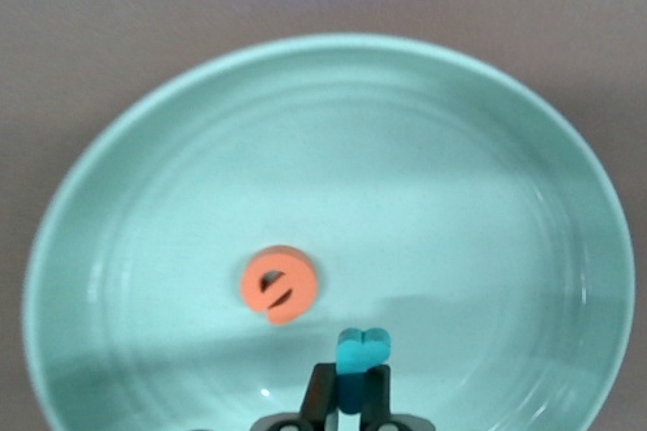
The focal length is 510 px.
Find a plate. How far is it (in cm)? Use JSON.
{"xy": [454, 216], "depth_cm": 18.1}
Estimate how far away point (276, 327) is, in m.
0.185
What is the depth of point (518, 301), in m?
0.195
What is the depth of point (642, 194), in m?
0.196
